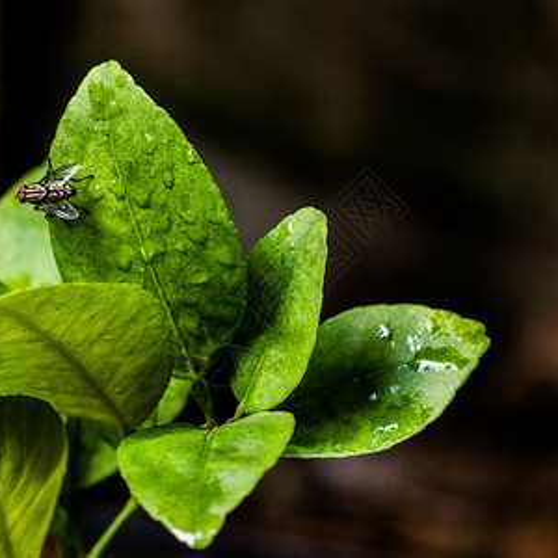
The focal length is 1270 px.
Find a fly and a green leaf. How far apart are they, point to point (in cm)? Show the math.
Fly: at (53, 192), depth ≈ 18.0 cm
Green leaf: at (149, 214), depth ≈ 17.7 cm
Difference across the image ≈ 1.4 cm
Depth difference = 18.0 - 17.7 = 0.3 cm
Total distance = sqrt(difference across the image^2 + depth difference^2) = sqrt(1.4^2 + 0.3^2) = 1.4 cm
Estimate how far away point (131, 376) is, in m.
0.180
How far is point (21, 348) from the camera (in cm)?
16.7
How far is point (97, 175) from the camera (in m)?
0.178
